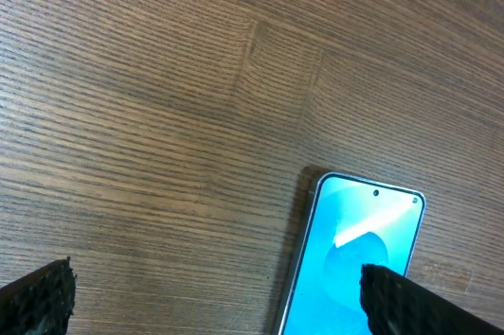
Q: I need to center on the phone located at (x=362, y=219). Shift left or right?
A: right
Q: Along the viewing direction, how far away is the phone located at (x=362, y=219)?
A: 15.9 centimeters
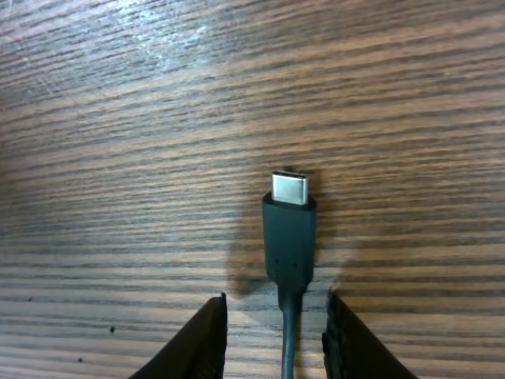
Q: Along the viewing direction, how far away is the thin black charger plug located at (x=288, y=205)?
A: 7.7 centimeters
